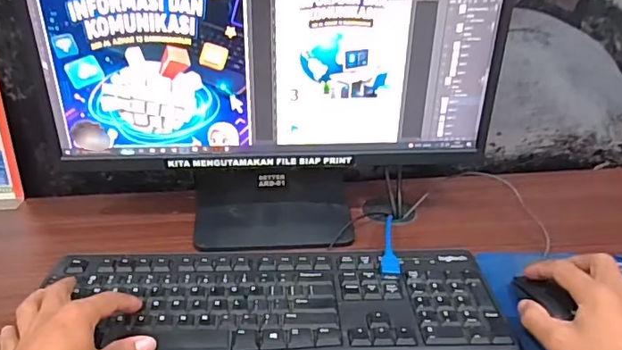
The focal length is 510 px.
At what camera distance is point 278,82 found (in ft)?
1.82

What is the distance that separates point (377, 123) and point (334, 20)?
0.12 m

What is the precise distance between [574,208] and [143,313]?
0.57m

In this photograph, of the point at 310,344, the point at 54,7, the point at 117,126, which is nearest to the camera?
the point at 310,344

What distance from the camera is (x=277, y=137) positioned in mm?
584

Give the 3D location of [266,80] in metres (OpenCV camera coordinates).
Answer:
(-0.049, -0.102, 0.554)

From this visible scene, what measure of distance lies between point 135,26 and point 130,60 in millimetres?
36

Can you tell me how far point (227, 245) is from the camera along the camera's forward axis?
581 millimetres

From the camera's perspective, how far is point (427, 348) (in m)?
0.43

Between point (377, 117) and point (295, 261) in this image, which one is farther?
point (377, 117)

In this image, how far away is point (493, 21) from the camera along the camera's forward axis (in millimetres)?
549

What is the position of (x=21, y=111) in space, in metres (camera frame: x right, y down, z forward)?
(-0.378, -0.083, 0.645)

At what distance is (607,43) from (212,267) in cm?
60.9

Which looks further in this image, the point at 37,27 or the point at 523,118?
the point at 523,118

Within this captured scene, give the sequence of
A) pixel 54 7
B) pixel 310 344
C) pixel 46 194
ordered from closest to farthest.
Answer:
pixel 310 344 < pixel 54 7 < pixel 46 194

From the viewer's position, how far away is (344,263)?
1.706ft

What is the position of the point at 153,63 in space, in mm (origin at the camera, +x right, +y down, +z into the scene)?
(-168, -118, 535)

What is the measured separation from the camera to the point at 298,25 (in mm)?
532

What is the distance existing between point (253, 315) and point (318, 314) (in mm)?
58

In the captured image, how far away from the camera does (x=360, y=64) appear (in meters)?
0.56

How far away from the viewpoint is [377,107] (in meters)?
0.58

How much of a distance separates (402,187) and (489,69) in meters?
0.18

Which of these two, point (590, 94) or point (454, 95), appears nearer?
point (454, 95)
